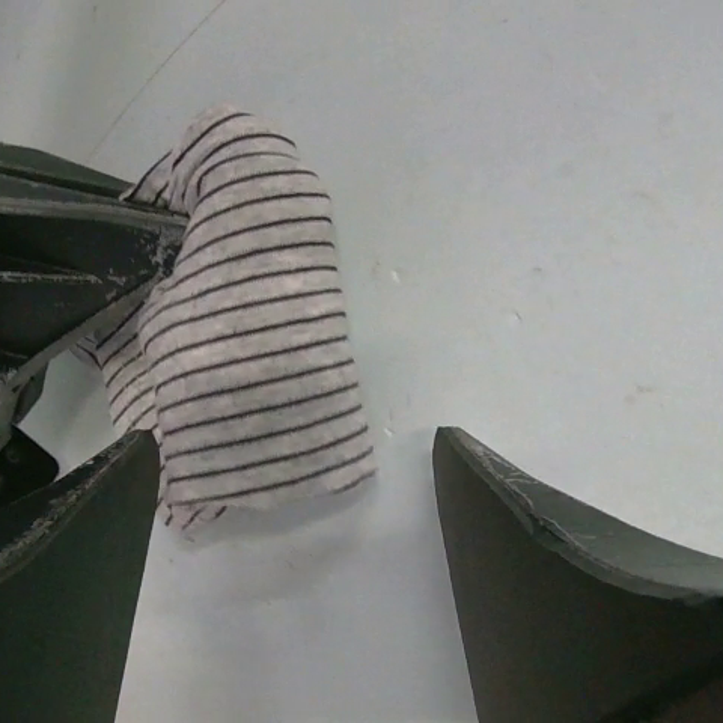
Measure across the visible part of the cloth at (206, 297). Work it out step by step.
Actual size ≈ 9.8 cm
Opposite edges: (180, 143), (243, 507)
Apparent size = √((243 − 180)² + (507 − 143)²) = 369 px
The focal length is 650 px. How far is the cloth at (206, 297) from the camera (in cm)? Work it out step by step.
Depth = focal length × actual size / apparent size = 650 × 9.8 / 369 = 17.3 cm
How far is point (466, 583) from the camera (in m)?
0.120
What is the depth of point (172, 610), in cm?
26.0
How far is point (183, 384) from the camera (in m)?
0.171
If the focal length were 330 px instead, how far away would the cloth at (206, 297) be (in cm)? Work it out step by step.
Depth = focal length × actual size / apparent size = 330 × 9.8 / 369 = 8.8 cm
